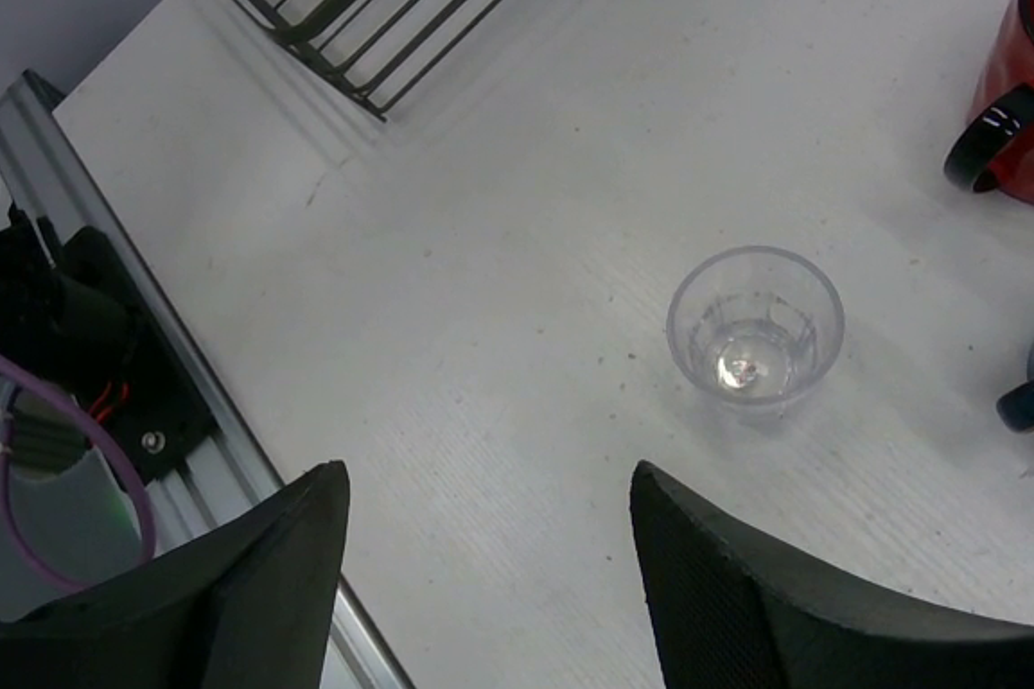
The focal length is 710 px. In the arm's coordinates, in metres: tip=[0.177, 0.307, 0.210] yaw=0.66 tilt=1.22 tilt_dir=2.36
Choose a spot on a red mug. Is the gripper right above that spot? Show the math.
Red mug: pixel (1022, 128)
Where the gripper would land: (632, 546)
Offset right in the picture ≈ 0.158 m
Offset up in the picture ≈ 0.132 m
Picture right, in the arm's axes = (cos(yaw), sin(yaw)) = (cos(0.66), sin(0.66)) = (0.790, 0.613)
Picture up, in the arm's axes = (-sin(yaw), cos(yaw)) = (-0.613, 0.790)
Move = offset right × picture right + offset up × picture up = 0.158 × (0.790, 0.613) + 0.132 × (-0.613, 0.790) = (0.044, 0.201) m
Goal = tip + move = (0.177, 0.307) + (0.044, 0.201) = (0.221, 0.508) m
Distance to move = √(0.044² + 0.201²) = 0.206 m
Lined up (within 0.02 m)? 0.206 ≥ 0.02, so no
